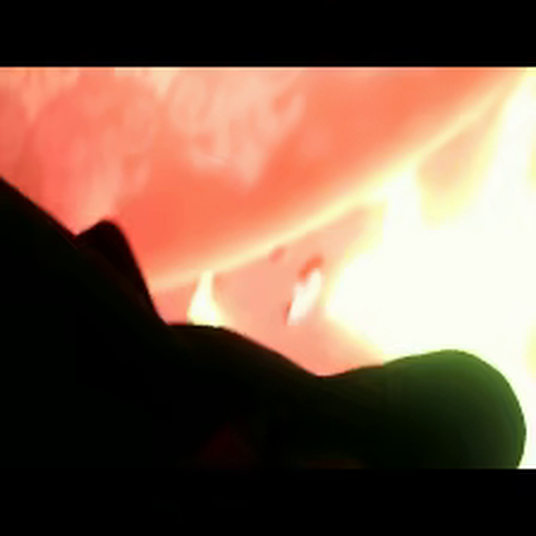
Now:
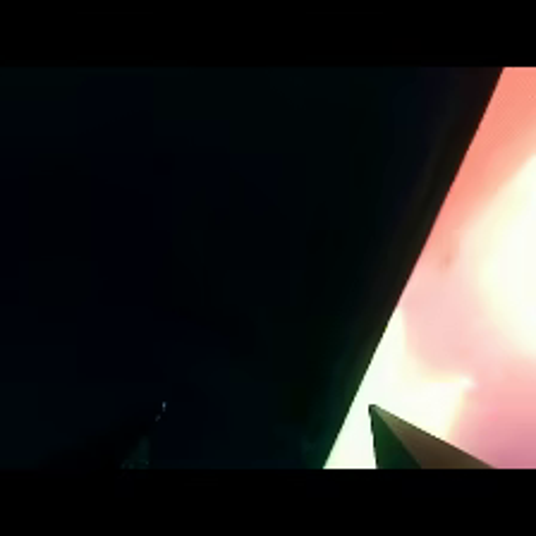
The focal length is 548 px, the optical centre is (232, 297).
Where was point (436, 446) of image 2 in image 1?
on the gripper
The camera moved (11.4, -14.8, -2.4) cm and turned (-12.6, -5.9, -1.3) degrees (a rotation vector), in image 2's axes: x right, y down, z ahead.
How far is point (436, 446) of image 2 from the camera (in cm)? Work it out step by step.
In image 1: it moves with the camera, so can't triangulate
Depth ≈ 15.0 cm
